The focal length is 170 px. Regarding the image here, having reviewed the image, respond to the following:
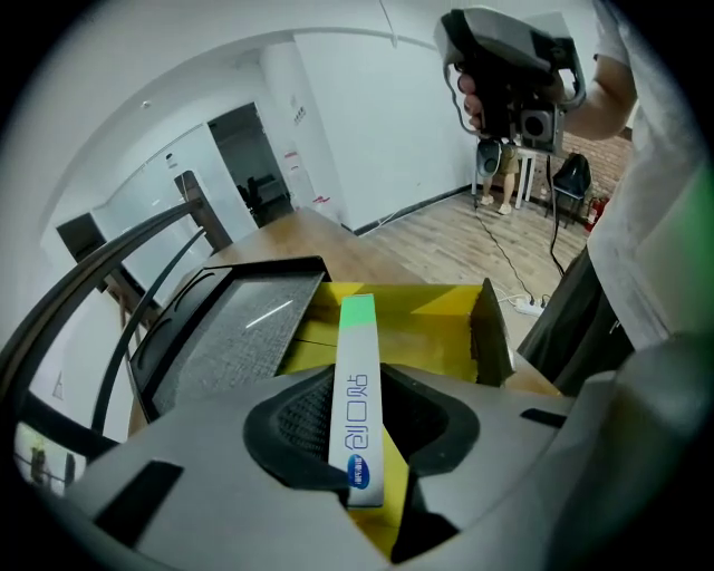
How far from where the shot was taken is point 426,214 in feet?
6.904

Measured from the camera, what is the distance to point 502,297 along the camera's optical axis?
95.6 cm

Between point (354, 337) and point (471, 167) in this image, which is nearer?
point (354, 337)

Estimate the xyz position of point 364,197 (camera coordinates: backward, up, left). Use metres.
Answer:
(-1.923, 1.058, -0.085)

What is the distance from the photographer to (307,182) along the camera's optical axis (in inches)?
107.45

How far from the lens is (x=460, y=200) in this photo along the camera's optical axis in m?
2.208

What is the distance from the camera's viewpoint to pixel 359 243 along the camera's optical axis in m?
0.376

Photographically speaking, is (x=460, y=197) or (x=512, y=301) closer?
(x=512, y=301)

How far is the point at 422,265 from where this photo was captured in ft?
4.664

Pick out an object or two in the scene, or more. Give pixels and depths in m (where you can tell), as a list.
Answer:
- open yellow cardboard container (437, 326)
- slim white-and-green package (357, 328): 0.101 m

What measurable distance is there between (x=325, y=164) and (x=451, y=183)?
198.1cm

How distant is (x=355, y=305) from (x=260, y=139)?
4.712 metres

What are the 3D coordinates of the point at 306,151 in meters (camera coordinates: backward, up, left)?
(-2.083, 2.005, 0.766)

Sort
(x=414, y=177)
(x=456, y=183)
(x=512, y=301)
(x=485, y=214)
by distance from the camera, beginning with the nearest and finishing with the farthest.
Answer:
(x=512, y=301) → (x=485, y=214) → (x=414, y=177) → (x=456, y=183)

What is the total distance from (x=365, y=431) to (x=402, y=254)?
1.654 meters

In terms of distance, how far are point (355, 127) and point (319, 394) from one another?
7.497ft

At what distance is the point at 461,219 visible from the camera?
1807 millimetres

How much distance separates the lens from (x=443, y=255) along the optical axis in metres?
1.434
